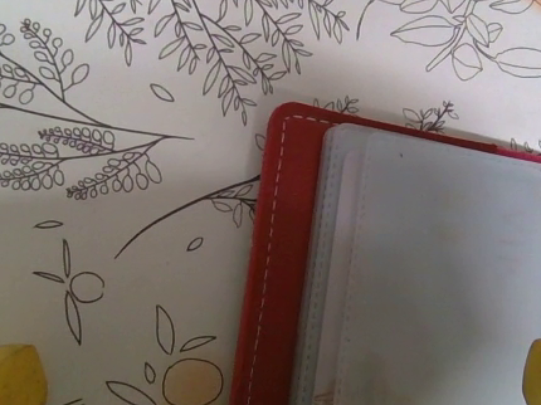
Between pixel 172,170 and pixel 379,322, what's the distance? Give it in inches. About 2 inches.
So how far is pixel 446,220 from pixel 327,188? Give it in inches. 1 inch or so.
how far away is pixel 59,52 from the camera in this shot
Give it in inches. Looks like 4 inches.
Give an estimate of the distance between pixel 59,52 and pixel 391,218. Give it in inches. About 3 inches.
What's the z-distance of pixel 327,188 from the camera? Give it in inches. Close to 4 inches.
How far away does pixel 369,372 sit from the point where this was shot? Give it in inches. 4 inches.
